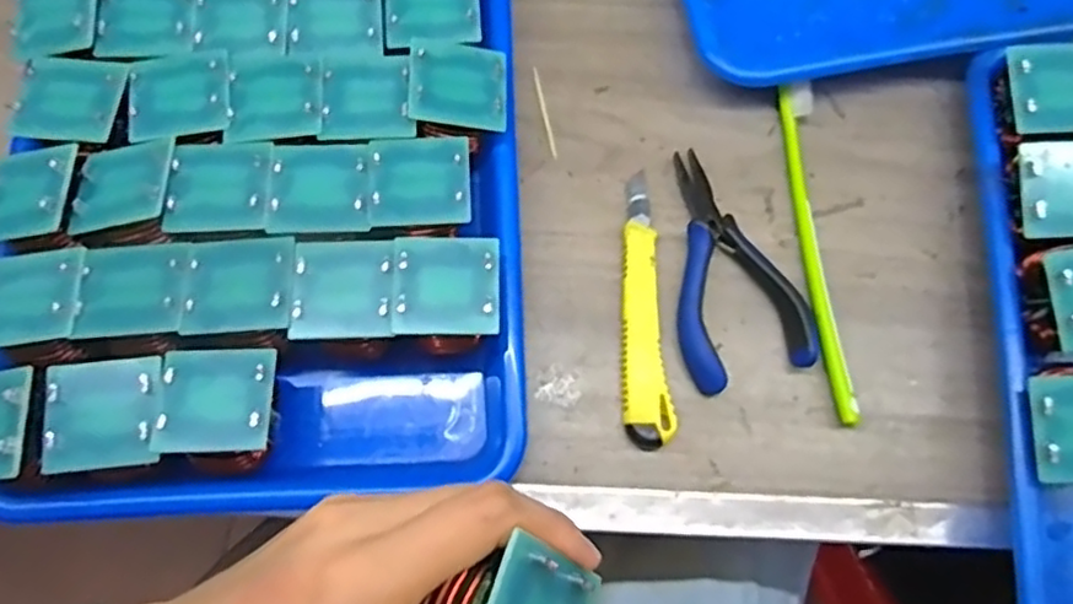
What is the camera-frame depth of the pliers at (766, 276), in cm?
37.9
